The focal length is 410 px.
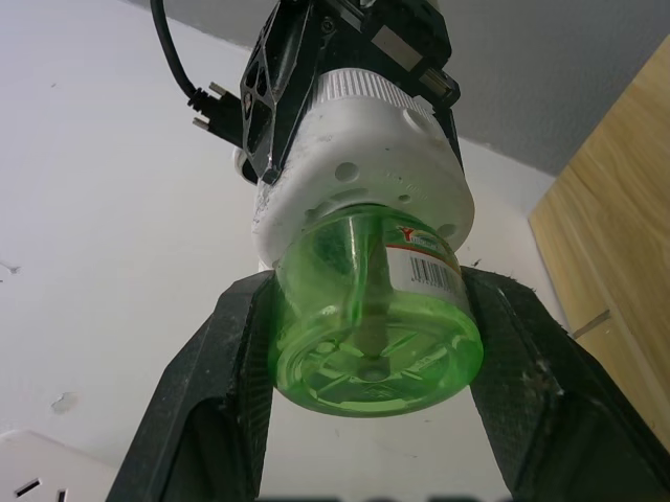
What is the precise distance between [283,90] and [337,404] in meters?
0.076

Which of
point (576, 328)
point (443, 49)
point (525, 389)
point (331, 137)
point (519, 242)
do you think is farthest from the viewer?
point (519, 242)

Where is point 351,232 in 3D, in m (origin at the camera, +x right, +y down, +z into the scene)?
(0.005, -0.003, 0.086)

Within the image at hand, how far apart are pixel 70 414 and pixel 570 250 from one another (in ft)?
1.437

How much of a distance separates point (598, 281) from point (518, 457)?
14.19 inches

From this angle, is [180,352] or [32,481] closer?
[180,352]

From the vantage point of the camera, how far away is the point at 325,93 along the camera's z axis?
0.102 m

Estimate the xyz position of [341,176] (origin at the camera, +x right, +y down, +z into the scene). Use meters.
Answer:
(0.003, -0.016, 0.092)

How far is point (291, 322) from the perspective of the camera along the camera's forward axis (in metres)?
0.074

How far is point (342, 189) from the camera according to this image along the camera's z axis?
93 mm

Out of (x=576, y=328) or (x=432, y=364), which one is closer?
(x=432, y=364)

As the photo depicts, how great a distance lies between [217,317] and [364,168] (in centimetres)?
4.4

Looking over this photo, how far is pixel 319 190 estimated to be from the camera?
9.3 centimetres

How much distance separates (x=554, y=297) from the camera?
407 mm

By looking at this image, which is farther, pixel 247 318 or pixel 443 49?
pixel 443 49

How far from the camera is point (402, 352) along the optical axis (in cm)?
7.5

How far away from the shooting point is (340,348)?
0.238ft

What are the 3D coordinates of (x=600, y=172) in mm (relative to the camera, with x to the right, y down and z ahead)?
(271, -74, 403)

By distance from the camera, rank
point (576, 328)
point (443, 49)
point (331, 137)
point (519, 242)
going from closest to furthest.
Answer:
point (331, 137) → point (443, 49) → point (576, 328) → point (519, 242)

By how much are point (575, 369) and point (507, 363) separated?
0.037 ft

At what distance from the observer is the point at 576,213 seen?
1.383ft

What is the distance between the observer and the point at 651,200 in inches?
13.13
